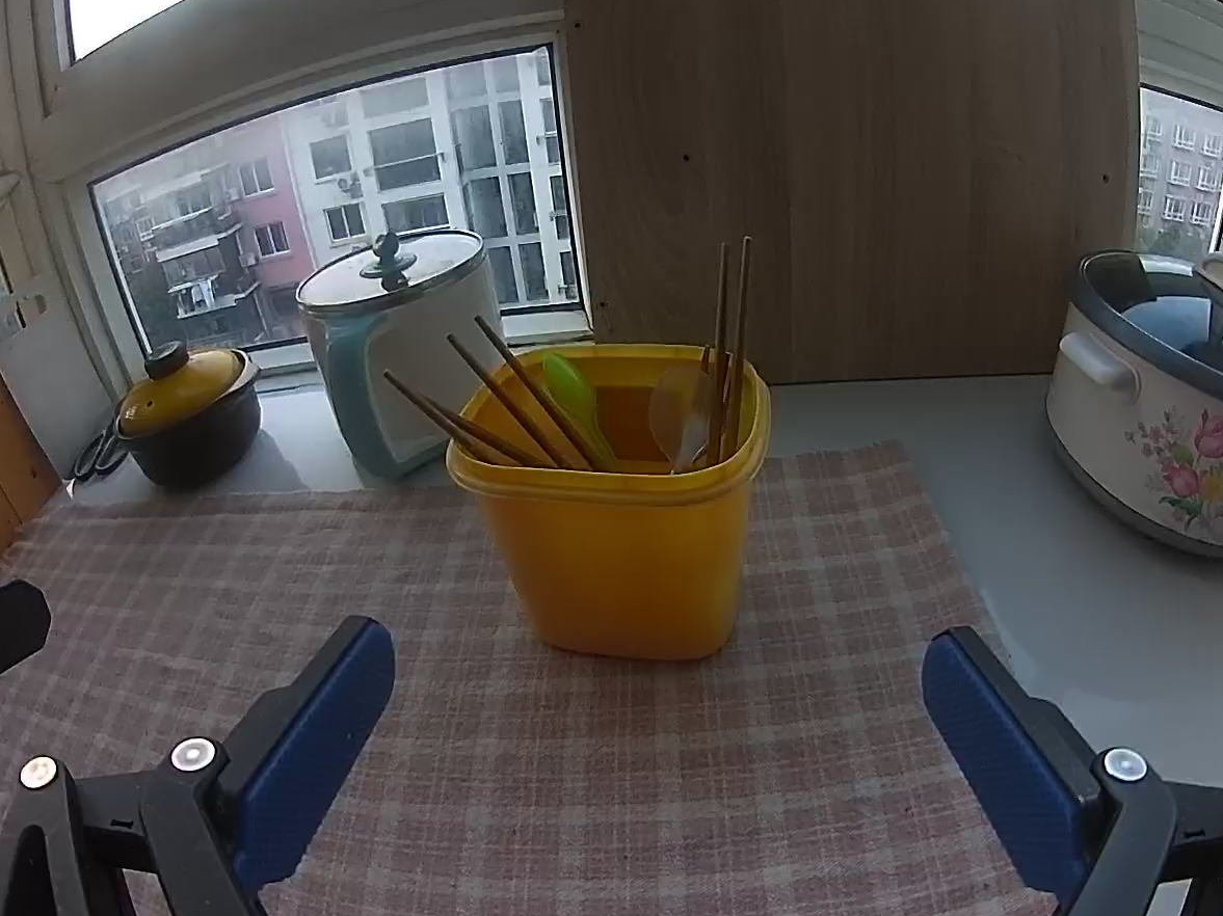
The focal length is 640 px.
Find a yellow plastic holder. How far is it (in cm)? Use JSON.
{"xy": [622, 565], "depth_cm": 28.9}
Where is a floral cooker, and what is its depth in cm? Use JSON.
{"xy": [1194, 405], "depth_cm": 29.3}
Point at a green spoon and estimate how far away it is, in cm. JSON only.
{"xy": [576, 396], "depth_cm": 35.0}
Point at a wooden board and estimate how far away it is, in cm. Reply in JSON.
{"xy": [910, 119], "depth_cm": 46.8}
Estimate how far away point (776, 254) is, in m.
0.53
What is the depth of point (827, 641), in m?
0.35
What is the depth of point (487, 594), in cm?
39.5
